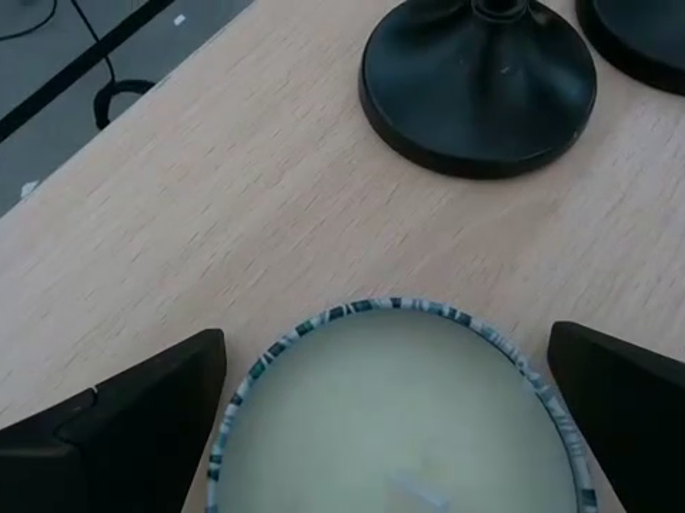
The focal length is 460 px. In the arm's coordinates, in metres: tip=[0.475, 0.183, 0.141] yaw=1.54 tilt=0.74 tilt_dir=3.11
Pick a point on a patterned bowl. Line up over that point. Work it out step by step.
Patterned bowl: at (398, 413)
Spot straight below the gripper: (384, 341)
Error right in the image ≈ 0.000 m
Error up in the image ≈ -0.018 m
Image right, in the arm's axes = (cos(yaw), sin(yaw)) = (cos(1.54), sin(1.54)) = (0.031, 1.000)
Image up, in the arm's axes = (-sin(yaw), cos(yaw)) = (-1.000, 0.031)
Move = error right · image right + error up · image up = 0.000 · (0.031, 1.000) + (-0.018) · (-1.000, 0.031) = (0.018, -0.001) m
Target = tip + move = (0.475, 0.183) + (0.018, -0.001) = (0.493, 0.182) m
Distance to move = √(0.018² + (-0.001)²) = 0.018 m
Lined up to begin with (within 0.02 m)? 0.018 < 0.02, so yes
